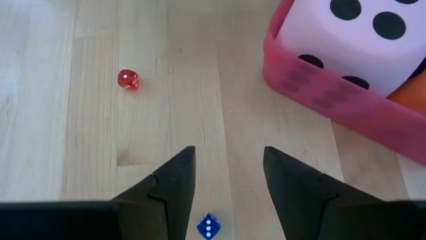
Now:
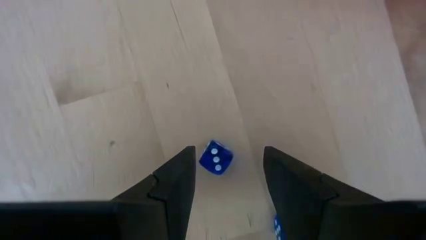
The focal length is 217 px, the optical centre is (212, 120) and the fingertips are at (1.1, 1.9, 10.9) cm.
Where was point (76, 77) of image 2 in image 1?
[133, 150]
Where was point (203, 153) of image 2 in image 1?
[200, 221]
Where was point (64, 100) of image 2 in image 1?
[121, 163]
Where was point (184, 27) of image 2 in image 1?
[206, 133]
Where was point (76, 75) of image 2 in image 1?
[133, 149]
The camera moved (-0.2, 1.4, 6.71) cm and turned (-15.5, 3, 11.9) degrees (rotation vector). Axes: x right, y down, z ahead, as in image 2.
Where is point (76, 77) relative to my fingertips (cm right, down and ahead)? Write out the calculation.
Match in image 1: (133, 150)
Lens distortion: small
Corrected for the turn = (133, 150) rotated by (15.5, -3, -11.9) degrees = (123, 108)
Parallax in x = 123 - 76 = 47 px
Pixels from centre = 123 - 212 = -89 px
Depth = (focal length · move right - pixels from centre · move ahead) / parallax = (217 · (-0.2) - (-89) · 6.71) / 47 = (-43.4 - (-597.19)) / 47 = 553.79 / 47 = 11.8 cm
Right of the camera = (x - centre x) · depth / focal length = (76 - 212) · 11.8 / 217 = -7.4 cm
Down from the camera = (y - centre y) · depth / focal length = (77 - 120) · 11.8 / 217 = -2.3 cm
Offset = (right, down, depth) - fingertips = (-7.4, -2.3, 11.8) - (1.1, 1.9, 10.9) = (-8.5, -4.2, 0.9) cm
Would the fingertips close on that exact spot? no
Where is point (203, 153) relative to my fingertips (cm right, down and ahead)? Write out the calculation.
Match in image 1: (200, 221)
Lens distortion: small
Corrected for the turn = (200, 221) rotated by (15.5, -3, -11.9) degrees = (204, 158)
Parallax in y = 158 - 153 = 5 px, too small to triangulate
Depth ≈ 11.0 cm
Right of the camera = (x - centre x) · depth / focal length = (203 - 212) · 11.0 / 217 = -0.5 cm
Down from the camera = (y - centre y) · depth / focal length = (153 - 120) · 11.0 / 217 = 1.7 cm
Offset = (right, down, depth) - fingertips = (-0.5, 1.7, 11.0) - (1.1, 1.9, 10.9) = (-1.6, -0.2, 0.1) cm
Would the fingertips close on that exact spot? yes
